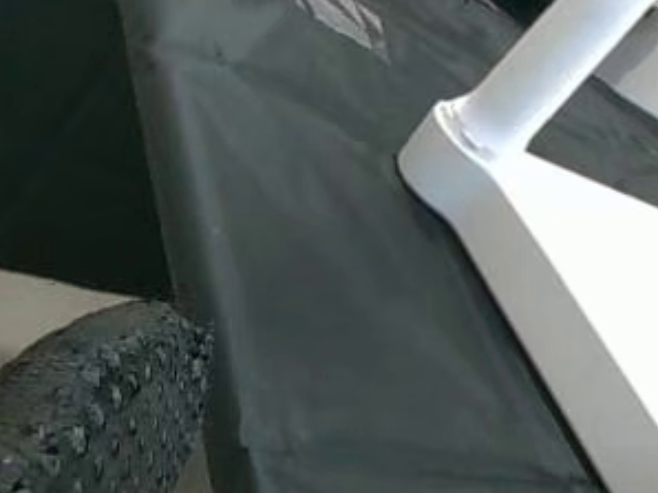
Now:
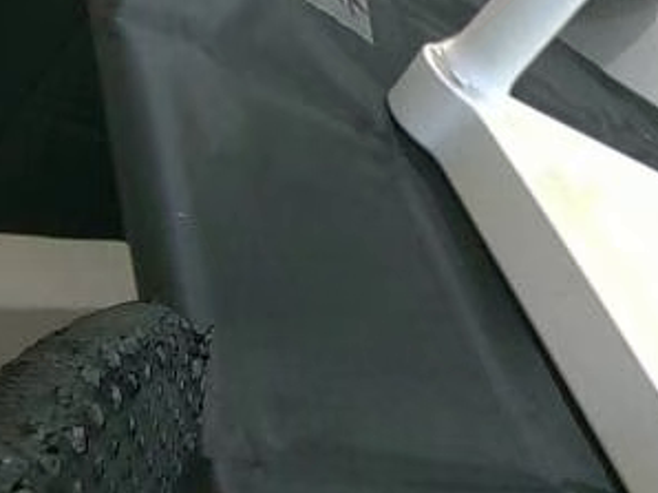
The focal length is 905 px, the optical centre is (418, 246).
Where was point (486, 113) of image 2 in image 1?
moved
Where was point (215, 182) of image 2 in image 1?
[244, 198]
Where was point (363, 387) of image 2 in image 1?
[383, 387]
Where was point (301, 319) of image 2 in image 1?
[325, 324]
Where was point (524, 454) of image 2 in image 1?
[534, 450]
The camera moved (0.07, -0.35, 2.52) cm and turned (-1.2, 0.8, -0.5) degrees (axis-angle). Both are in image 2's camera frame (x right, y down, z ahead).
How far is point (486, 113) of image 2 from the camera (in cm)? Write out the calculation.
In image 1: it moved, so can't triangulate
Estimated depth ≈ 45.7 cm
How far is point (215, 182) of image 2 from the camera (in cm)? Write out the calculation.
In image 1: (244, 198)
Lens distortion: small
Without the rotation = (244, 198) rotated by (1.2, -0.8, 0.5) degrees = (231, 177)
Disparity in x = 231 − 215 = 16 px
Pixels from centre = 231 − 418 = -187 px
Depth = (focal length × move right − pixels from centre × move ahead) ÷ disparity = (905 × 0.07 − (-187) × 2.52) ÷ 16 = (63.35 − (-471.24)) ÷ 16 = 534.59 ÷ 16 = 33.4 cm
